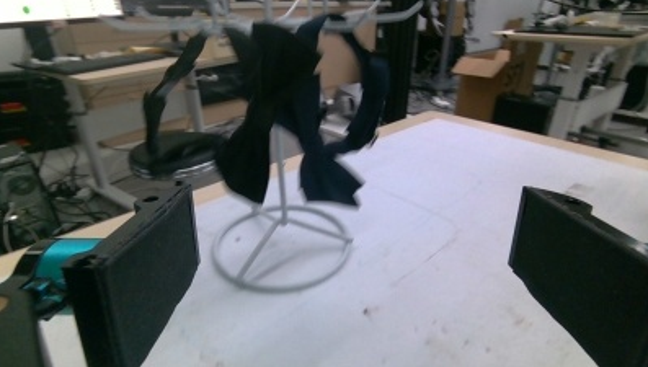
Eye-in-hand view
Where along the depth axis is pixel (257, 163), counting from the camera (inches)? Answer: 8.8
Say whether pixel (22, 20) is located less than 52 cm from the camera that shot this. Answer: No
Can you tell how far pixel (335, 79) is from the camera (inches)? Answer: 130.7
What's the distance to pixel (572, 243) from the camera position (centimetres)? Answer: 7.6
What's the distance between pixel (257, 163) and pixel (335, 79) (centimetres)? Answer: 324.5
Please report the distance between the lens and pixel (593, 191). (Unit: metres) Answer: 0.454
